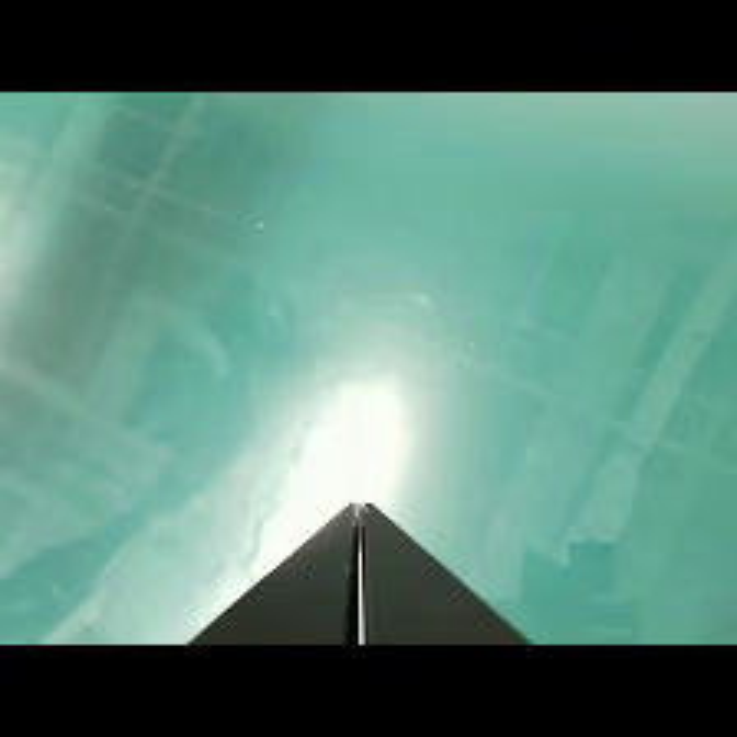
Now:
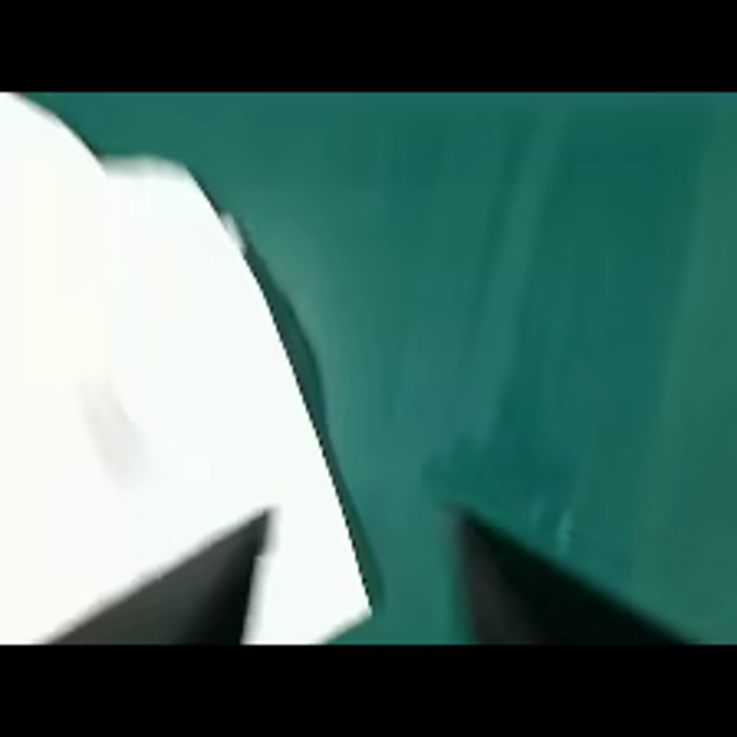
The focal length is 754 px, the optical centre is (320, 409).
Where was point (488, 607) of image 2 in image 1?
on the gripper
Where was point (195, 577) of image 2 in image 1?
on the gripper
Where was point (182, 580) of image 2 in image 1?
on the gripper
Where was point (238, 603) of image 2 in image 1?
on the gripper
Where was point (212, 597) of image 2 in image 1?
on the gripper
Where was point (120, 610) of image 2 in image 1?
on the gripper
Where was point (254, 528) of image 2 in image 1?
on the gripper
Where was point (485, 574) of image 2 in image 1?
on the gripper
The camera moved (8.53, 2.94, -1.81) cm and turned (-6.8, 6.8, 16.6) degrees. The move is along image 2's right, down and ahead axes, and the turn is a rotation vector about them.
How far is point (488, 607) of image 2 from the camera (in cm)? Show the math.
Match in image 1: it moves with the camera, so can't triangulate
Estimated depth ≈ 13.1 cm
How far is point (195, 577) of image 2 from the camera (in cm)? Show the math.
Match in image 1: it moves with the camera, so can't triangulate
Estimated depth ≈ 12.9 cm
